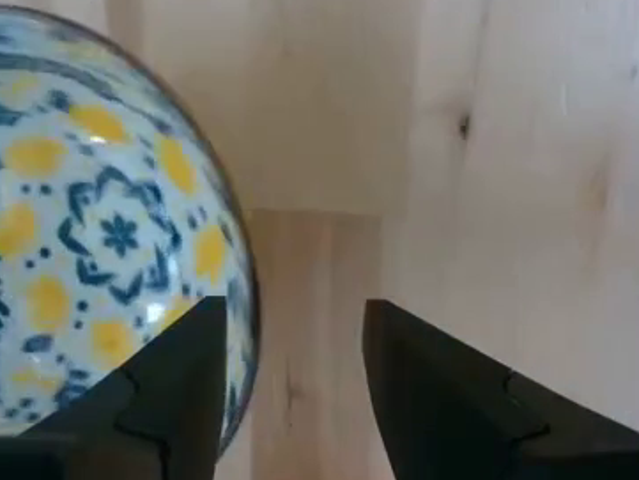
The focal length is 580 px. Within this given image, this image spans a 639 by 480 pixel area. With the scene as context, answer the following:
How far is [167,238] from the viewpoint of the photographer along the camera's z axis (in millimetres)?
155

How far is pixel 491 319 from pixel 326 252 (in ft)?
0.151

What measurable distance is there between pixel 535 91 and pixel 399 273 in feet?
0.182

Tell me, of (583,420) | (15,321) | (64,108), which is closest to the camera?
(583,420)

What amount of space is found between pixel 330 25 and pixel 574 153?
66 millimetres

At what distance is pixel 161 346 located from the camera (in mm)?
80

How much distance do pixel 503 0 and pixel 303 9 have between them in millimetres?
47

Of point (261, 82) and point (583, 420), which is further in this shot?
point (261, 82)

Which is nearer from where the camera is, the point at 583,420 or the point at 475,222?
the point at 583,420

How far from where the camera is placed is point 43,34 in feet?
0.341

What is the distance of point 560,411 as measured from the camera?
2.72 inches

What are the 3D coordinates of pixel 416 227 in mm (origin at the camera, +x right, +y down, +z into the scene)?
(25, -3, 154)

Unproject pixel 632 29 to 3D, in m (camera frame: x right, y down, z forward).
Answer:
(0.067, -0.046, 0.132)

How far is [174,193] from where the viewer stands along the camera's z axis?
147 mm

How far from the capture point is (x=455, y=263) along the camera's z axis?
0.506 feet

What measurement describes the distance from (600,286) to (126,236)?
12.3 centimetres

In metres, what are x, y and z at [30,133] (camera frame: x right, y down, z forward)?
(-0.074, -0.027, 0.139)

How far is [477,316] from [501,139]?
0.046m

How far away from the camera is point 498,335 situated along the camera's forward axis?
0.516ft

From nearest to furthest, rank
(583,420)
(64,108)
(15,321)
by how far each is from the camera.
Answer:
(583,420)
(64,108)
(15,321)

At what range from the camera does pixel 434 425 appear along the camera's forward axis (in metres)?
0.079

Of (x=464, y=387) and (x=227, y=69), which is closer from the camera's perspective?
(x=464, y=387)

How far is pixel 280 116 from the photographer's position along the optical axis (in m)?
0.152
